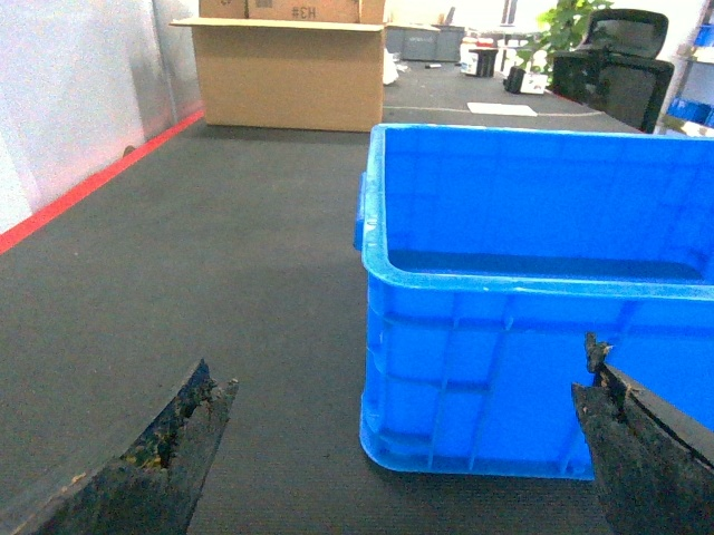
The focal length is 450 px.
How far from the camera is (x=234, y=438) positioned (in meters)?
0.34

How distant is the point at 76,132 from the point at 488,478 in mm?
883

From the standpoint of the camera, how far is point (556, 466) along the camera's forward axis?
306mm

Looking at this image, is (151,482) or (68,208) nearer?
(151,482)

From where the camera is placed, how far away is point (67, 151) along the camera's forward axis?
792 mm

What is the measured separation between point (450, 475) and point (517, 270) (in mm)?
292

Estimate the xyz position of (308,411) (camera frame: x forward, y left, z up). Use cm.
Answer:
(36.4, 4.7, -10.9)

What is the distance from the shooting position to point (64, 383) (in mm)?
387

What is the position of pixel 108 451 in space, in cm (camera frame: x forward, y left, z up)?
(6.9, 4.0, -2.7)

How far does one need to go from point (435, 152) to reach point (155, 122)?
2.743 ft

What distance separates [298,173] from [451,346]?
692 millimetres

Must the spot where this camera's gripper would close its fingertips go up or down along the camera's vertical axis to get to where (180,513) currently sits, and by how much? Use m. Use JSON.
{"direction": "down", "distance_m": 0.021}

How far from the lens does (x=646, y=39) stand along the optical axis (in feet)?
5.12

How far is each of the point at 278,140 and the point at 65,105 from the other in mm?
426

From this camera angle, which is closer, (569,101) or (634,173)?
(634,173)

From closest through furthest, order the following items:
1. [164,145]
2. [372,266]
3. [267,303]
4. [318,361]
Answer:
[372,266]
[318,361]
[267,303]
[164,145]

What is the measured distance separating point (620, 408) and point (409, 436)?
0.22 m

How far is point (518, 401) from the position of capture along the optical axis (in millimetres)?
272

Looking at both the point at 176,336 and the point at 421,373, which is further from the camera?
the point at 176,336

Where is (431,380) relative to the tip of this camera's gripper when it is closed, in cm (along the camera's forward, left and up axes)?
(16.8, -2.9, -3.9)

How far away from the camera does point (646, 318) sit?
0.23 meters

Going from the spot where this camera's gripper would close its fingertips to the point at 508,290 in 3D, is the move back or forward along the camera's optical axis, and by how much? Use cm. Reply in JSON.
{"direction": "forward", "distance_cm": 12.2}

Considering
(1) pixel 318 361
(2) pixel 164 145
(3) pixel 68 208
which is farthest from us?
(2) pixel 164 145

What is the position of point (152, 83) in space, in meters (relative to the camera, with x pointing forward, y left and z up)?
(1.045, 0.500, 0.455)

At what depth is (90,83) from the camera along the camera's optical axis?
84.7 cm

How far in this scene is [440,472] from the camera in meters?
0.31

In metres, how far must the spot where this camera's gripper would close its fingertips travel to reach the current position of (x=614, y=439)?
0.04
